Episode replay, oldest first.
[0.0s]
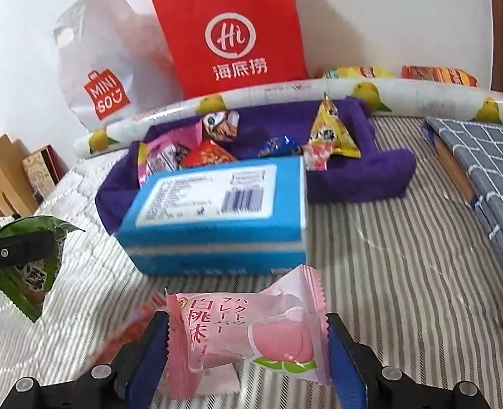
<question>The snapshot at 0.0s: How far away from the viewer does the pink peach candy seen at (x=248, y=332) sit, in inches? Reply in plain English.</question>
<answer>The distance from the camera to the pink peach candy seen at (x=248, y=332) comes out to 4.0 in.</answer>
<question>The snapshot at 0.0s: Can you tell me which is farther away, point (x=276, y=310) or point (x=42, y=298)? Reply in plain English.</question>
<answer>Between point (x=276, y=310) and point (x=42, y=298), the one lying at greater depth is point (x=42, y=298).</answer>
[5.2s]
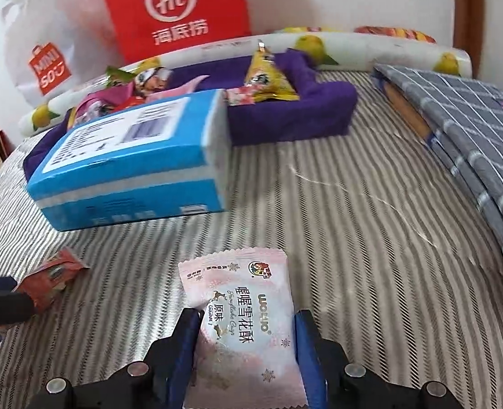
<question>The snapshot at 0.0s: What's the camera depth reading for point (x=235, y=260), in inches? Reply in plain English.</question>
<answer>The z-distance from the camera to point (x=235, y=260) is 8.4 in.</answer>
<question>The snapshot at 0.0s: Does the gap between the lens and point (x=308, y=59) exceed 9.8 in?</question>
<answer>Yes.</answer>
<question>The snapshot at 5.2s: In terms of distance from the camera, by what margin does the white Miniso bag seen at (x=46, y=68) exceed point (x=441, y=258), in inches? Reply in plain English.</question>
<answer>Depth-wise, the white Miniso bag seen at (x=46, y=68) exceeds point (x=441, y=258) by 9.7 in.</answer>
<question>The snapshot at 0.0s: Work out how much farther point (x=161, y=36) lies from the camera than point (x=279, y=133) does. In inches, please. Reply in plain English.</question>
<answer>Point (x=161, y=36) is farther from the camera than point (x=279, y=133) by 2.8 in.</answer>
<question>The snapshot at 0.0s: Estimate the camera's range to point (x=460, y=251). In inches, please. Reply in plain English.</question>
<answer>Point (x=460, y=251) is at a depth of 7.8 in.</answer>
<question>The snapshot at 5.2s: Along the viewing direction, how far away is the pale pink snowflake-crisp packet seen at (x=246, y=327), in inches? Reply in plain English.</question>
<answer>The z-distance from the camera to the pale pink snowflake-crisp packet seen at (x=246, y=327) is 3.9 in.</answer>
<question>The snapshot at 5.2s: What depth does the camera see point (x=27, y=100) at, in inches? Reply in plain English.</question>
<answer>The range from the camera to point (x=27, y=100) is 16.7 in.</answer>
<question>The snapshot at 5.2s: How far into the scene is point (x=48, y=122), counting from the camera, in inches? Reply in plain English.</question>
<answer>From the look of it, point (x=48, y=122) is 16.8 in from the camera.</answer>
